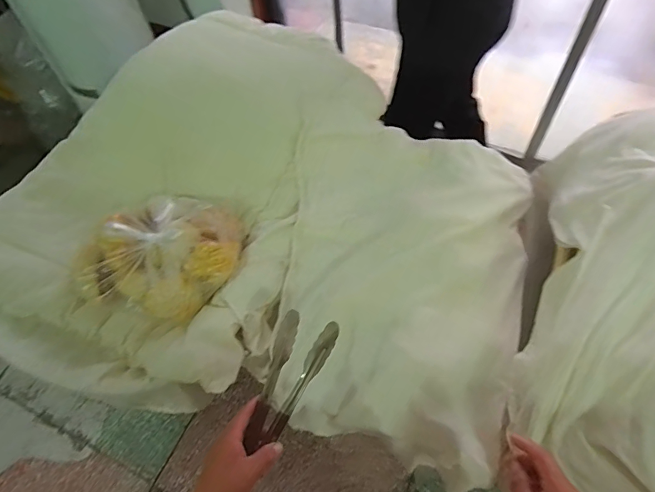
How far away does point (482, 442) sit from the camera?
0.653 meters

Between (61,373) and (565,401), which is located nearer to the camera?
(565,401)

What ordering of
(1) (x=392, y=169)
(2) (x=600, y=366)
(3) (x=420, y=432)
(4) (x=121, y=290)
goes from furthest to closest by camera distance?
(1) (x=392, y=169) → (4) (x=121, y=290) → (3) (x=420, y=432) → (2) (x=600, y=366)

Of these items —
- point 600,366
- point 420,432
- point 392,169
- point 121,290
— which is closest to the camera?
point 600,366

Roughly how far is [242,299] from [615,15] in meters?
2.445

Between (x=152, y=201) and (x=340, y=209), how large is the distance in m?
0.353

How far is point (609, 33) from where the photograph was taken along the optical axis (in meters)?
2.220

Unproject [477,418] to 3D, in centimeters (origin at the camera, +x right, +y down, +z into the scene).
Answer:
(22.6, 25.9, 66.5)

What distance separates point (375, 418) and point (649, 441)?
1.146 feet

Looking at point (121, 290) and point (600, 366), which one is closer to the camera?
point (600, 366)

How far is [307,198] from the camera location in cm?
85.1

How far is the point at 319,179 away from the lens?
872 millimetres

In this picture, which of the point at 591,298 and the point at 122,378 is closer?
the point at 591,298

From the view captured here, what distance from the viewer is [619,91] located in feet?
7.577

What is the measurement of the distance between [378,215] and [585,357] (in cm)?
40.1

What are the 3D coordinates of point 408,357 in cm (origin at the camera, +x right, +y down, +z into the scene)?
(12.7, 17.5, 69.3)

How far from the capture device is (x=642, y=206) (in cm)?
60.6

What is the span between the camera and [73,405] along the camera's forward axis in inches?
61.28

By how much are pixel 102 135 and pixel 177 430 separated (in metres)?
1.037

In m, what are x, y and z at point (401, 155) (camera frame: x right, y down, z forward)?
(0.152, -0.187, 0.909)

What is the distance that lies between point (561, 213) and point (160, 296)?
721 mm

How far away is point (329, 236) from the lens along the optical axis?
0.811 meters

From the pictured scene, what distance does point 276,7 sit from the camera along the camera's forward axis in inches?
80.96
